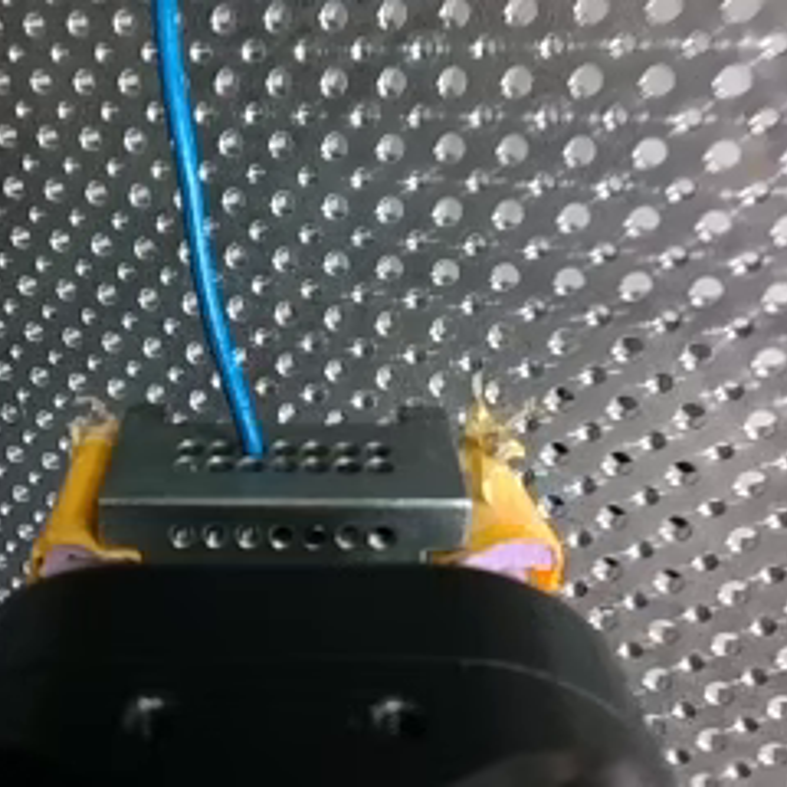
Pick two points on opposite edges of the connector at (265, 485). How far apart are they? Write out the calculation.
Actual span ≈ 4.4 cm
Edges: (100, 485), (467, 485)
Span in pixels = 467 − 100 = 367 px
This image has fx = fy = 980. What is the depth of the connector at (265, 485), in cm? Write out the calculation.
Depth = focal length × actual span / span in pixels = 980 × 4.4 / 367 = 11.7 cm
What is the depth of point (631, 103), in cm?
28.3
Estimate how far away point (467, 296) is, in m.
0.324
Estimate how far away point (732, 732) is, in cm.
33.7
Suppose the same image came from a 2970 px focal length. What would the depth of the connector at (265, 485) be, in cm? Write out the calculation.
Depth = focal length × actual span / span in pixels = 2970 × 4.4 / 367 = 35.6 cm
